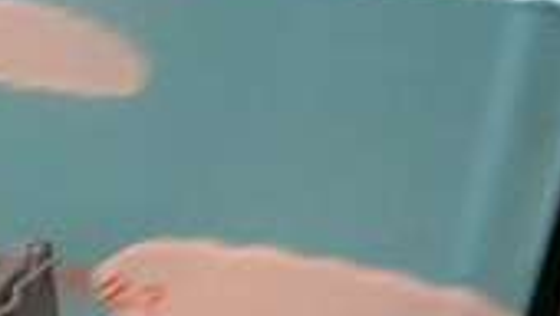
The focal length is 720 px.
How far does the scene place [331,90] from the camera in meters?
0.10

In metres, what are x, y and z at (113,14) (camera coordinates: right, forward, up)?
(-0.026, 0.112, 0.022)

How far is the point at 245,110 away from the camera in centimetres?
10.8

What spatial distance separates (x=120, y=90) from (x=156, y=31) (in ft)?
0.04

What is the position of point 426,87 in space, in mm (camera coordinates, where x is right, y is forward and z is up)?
(20, 100, 9)

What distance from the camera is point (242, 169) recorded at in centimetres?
11.1

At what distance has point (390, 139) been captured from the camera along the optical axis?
0.10 meters

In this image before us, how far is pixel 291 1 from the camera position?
10.3 centimetres

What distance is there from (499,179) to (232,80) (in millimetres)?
41

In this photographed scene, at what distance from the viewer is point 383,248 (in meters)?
0.11

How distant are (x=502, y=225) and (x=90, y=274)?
0.229 feet

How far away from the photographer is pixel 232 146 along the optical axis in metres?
0.11

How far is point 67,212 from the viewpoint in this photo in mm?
123

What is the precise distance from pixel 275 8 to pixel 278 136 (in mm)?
18

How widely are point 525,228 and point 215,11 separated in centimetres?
5.4

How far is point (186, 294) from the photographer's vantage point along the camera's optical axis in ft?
0.39

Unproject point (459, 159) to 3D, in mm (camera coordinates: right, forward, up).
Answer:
(25, 101, 0)

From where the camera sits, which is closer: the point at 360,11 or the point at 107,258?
the point at 360,11

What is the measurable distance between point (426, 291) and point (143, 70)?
5.5cm
